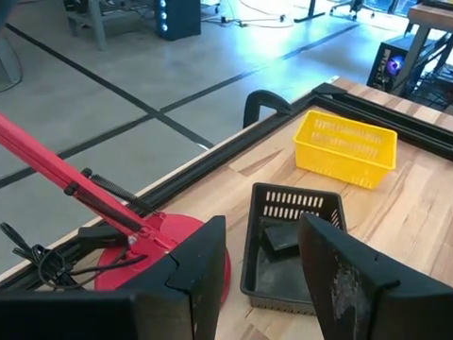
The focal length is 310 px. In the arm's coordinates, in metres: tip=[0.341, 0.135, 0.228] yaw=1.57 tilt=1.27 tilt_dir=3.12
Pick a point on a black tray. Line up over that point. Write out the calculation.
Black tray: at (272, 280)
Where the gripper would land: below the image
Gap right in the image ~ 0.043 m
Gap up in the image ~ 0.129 m
Image right, in the arm's axes = (cos(yaw), sin(yaw)) = (cos(1.57), sin(1.57)) = (0.001, 1.000)
Image up, in the arm's axes = (-sin(yaw), cos(yaw)) = (-1.000, 0.001)
Move = gap right * image right + gap up * image up = 0.043 * (0.001, 1.000) + 0.129 * (-1.000, 0.001) = (-0.129, 0.043) m
Target = tip + move = (0.341, 0.135) + (-0.129, 0.043) = (0.212, 0.178) m
Distance to move = sqrt((-0.129)**2 + 0.043**2) = 0.136 m
Lined up to begin with (within 0.02 m)? 0.136 >= 0.02, so no
